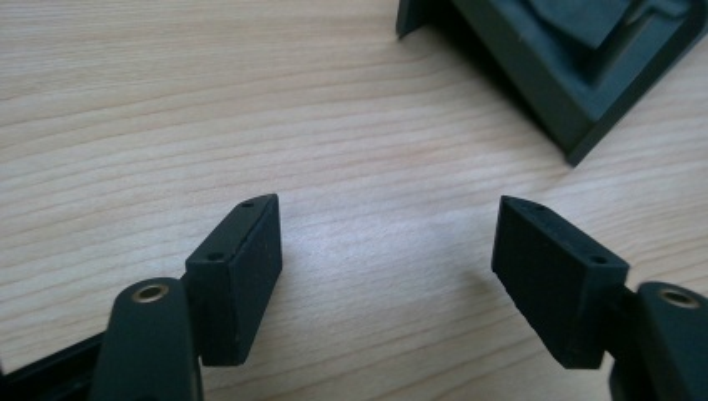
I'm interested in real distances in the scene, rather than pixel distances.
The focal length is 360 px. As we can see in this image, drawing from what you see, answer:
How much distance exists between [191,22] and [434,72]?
0.111 m

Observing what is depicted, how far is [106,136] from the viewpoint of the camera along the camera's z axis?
0.419 feet

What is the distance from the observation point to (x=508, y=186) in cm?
12.9

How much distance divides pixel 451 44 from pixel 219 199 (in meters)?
0.123

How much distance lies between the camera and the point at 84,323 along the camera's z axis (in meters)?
0.097

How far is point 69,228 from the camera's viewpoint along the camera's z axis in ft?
0.361

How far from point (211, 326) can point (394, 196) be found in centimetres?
7.5

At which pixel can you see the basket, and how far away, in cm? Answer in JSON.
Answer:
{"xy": [568, 76], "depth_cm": 12.4}

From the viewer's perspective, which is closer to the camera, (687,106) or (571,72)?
(571,72)

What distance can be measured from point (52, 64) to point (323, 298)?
0.144 m

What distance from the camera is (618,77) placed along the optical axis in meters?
0.118

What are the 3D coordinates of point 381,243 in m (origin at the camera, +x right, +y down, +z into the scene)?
(0.009, 0.014, 0.115)

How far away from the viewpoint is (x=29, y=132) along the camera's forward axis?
12.6 centimetres

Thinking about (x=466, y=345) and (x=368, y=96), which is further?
(x=368, y=96)

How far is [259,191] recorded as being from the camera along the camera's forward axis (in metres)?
0.122

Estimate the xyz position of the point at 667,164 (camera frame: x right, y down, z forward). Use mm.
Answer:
(122, -14, 138)

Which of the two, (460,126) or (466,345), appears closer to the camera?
(466,345)

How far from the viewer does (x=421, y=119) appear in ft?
0.464
